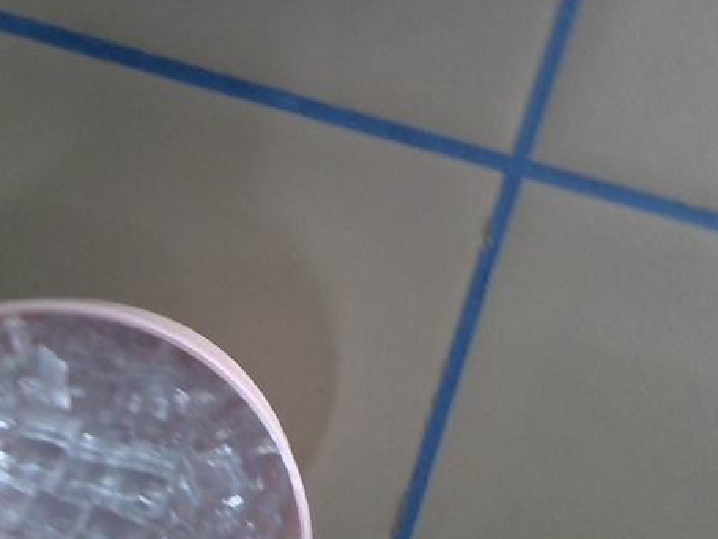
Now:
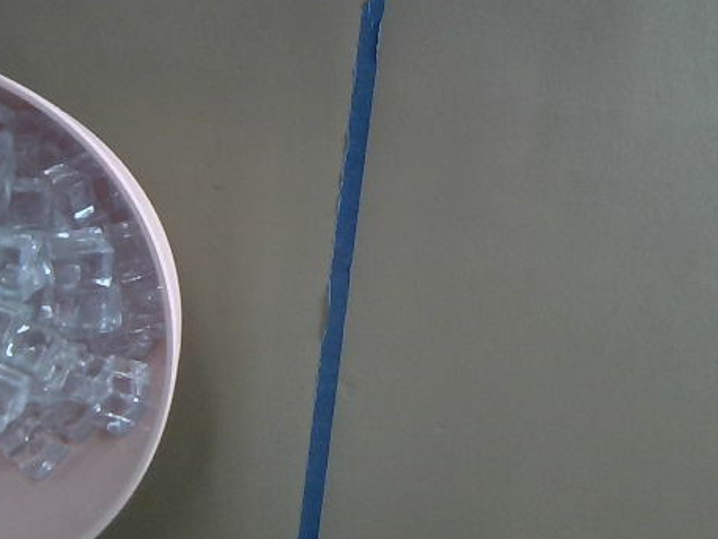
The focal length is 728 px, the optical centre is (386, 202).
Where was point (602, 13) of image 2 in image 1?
[686, 287]
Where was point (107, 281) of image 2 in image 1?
[234, 499]
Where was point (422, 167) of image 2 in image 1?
[508, 399]
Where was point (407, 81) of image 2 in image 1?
[507, 321]
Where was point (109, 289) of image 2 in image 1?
[235, 506]
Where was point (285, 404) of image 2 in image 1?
out of view
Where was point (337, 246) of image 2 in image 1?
[421, 458]
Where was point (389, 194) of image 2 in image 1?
[475, 418]
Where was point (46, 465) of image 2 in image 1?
out of view
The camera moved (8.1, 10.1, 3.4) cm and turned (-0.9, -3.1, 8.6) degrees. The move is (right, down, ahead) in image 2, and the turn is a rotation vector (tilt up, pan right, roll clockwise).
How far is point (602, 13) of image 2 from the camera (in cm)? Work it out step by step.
Match in image 1: (686, 287)
Lens distortion: small
With the camera's turn undone = (686, 287) rotated by (0.9, 3.1, -8.6) degrees = (741, 228)
Parallax in y = 228 - 13 = 215 px
Pixels from centre = 228 - 202 = 26 px
Depth = (focal length · move down - pixels from centre · move ahead) / parallax = (728 · 10.1 - 26 · 3.4) / 215 = (7352.8 - 88.4) / 215 = 7264.4 / 215 = 33.8 cm
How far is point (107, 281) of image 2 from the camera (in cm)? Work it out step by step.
Match in image 1: (234, 499)
Lens distortion: small
With the camera's turn undone = (234, 499) rotated by (0.9, 3.1, -8.6) degrees = (320, 500)
Parallax in y = 500 - 281 = 219 px
Pixels from centre = 500 - 202 = 298 px
Depth = (focal length · move down - pixels from centre · move ahead) / parallax = (728 · 10.1 - 298 · 3.4) / 219 = (7352.8 - 1013.2) / 219 = 6339.6 / 219 = 28.9 cm
